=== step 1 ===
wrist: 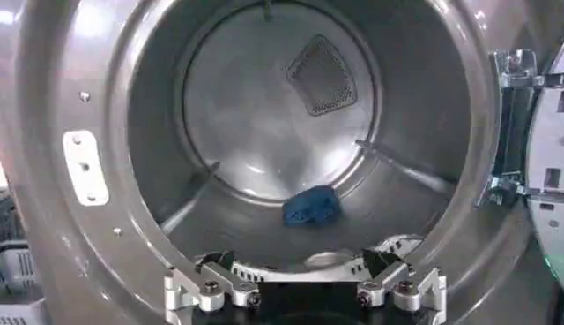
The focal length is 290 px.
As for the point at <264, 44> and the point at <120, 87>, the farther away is the point at <264, 44>.
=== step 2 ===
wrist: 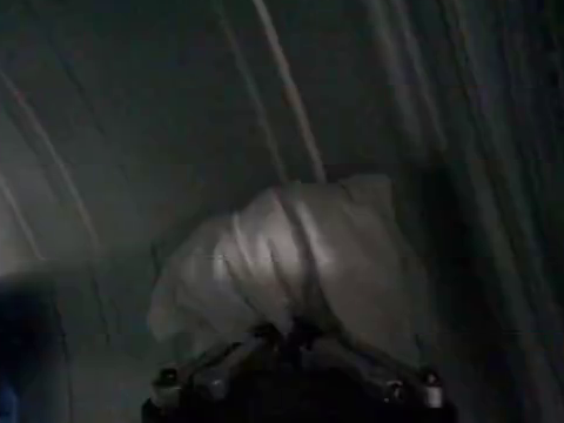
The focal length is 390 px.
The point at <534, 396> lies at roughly 0.234 m from the camera.
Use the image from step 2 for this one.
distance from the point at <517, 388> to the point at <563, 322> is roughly 0.047 m
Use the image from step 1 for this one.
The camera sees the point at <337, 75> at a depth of 0.278 m.
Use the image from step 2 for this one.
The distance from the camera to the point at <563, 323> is 0.226 m.
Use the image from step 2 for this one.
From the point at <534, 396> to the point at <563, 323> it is 0.047 m.
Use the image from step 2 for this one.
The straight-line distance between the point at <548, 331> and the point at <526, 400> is 0.043 m.
